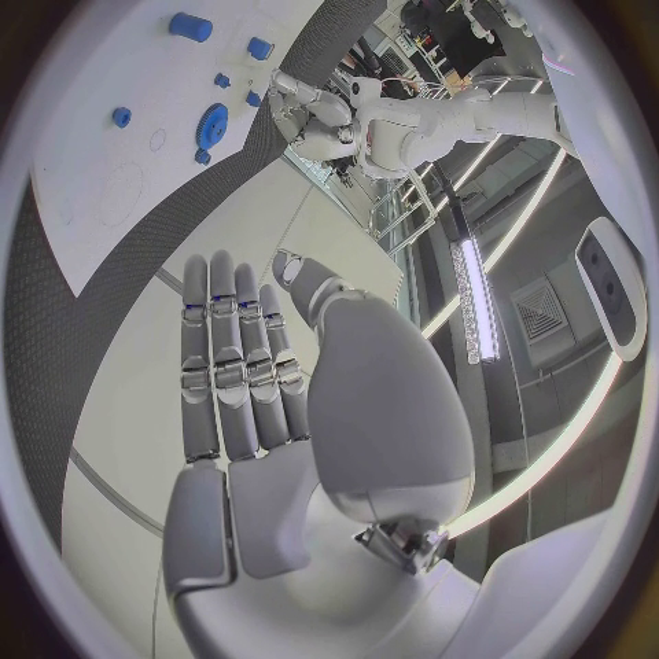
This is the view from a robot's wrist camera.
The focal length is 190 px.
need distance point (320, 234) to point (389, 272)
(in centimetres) Close to 67.1cm.
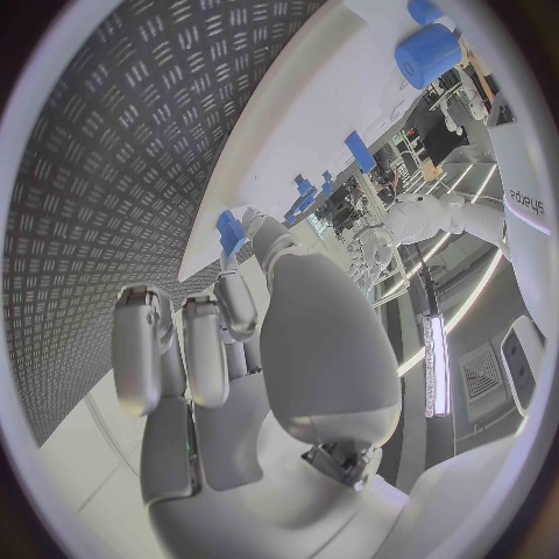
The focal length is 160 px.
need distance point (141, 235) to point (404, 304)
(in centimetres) Close to 363.1cm.
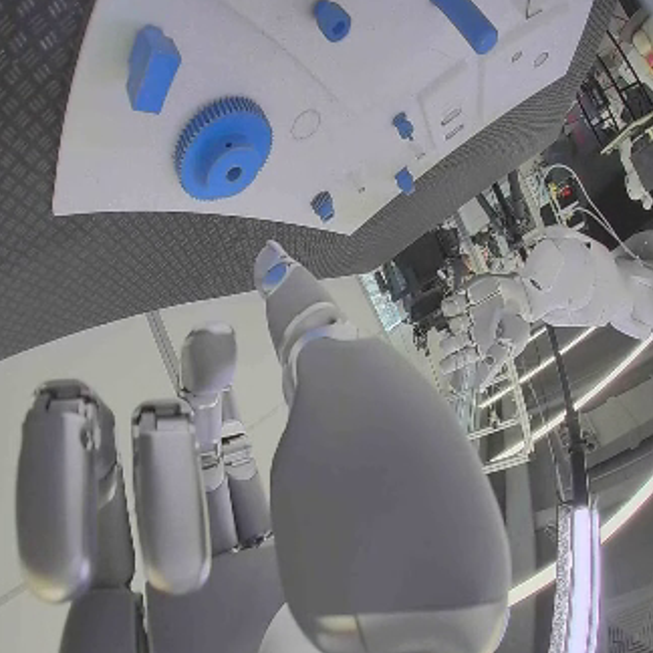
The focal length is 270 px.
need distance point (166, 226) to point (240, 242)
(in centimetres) Close to 10.3cm.
